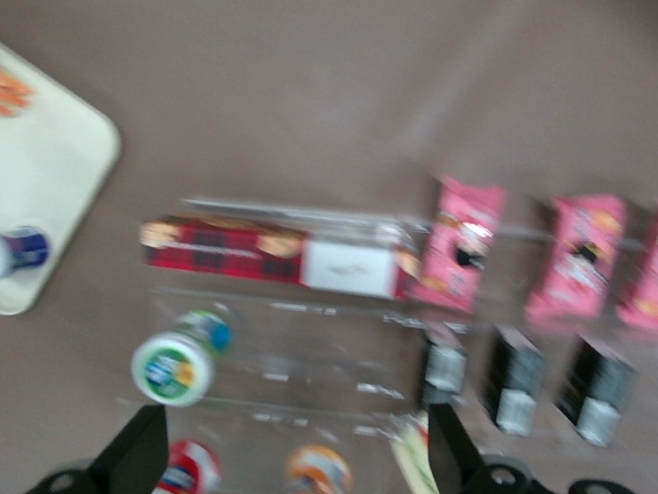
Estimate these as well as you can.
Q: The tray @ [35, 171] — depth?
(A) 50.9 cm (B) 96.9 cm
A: A
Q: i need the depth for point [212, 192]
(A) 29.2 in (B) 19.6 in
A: B
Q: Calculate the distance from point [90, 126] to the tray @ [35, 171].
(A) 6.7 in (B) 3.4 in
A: B
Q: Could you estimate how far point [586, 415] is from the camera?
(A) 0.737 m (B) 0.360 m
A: B
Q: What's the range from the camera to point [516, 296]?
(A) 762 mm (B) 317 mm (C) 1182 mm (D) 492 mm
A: D
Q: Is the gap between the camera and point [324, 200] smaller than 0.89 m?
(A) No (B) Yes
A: B
